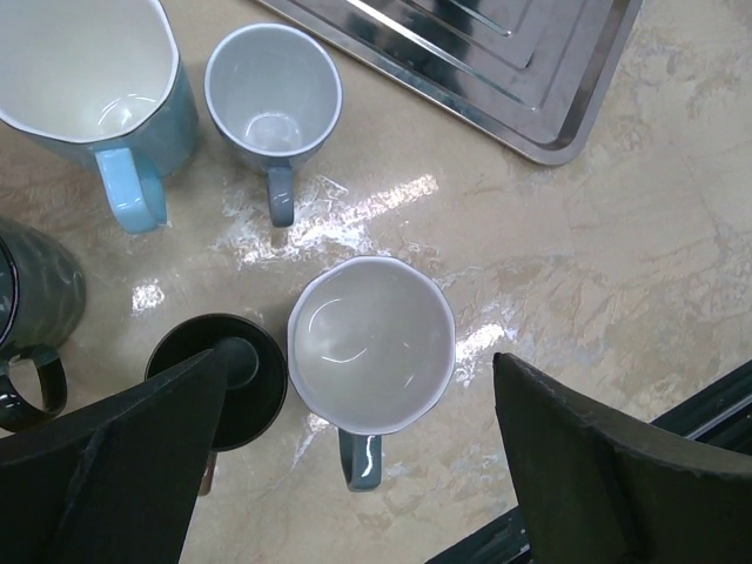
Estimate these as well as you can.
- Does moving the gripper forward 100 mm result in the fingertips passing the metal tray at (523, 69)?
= No
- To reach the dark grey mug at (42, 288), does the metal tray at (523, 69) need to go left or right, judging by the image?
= left
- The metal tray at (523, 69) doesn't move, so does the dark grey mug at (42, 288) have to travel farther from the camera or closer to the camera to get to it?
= farther
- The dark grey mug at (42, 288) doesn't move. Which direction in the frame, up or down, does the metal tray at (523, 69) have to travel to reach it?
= down
